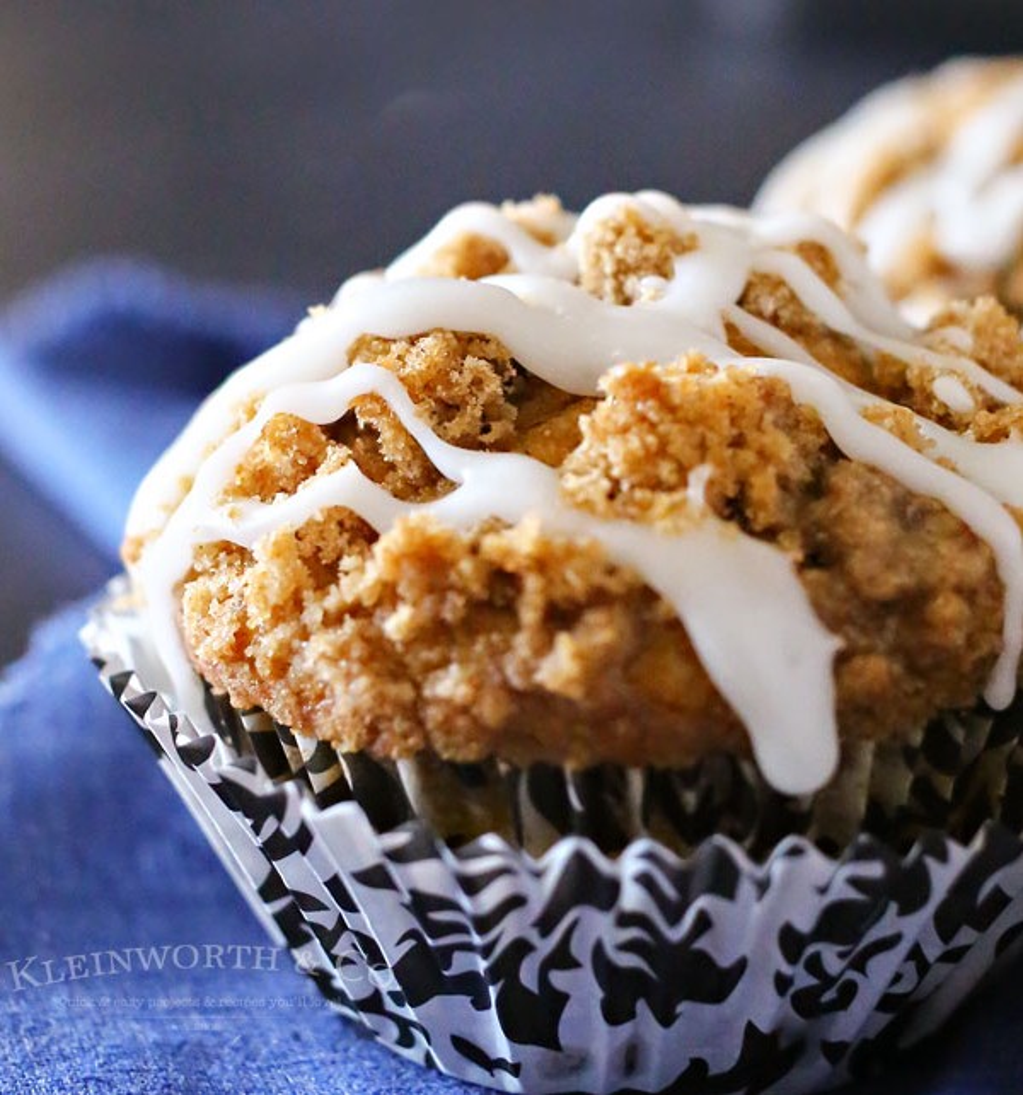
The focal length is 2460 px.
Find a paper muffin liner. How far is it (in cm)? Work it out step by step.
Location: (664, 802)
Edges: (220, 734), (1005, 788)
Apparent size = √((1005 - 220)² + (788 - 734)²) = 787 px
Actual size ≈ 5.8 cm
Depth = focal length · actual size / apparent size = 2460 · 5.8 / 787 = 18.1 cm
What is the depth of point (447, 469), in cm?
18.2
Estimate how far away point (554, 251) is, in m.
0.203
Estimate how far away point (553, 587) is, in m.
0.173
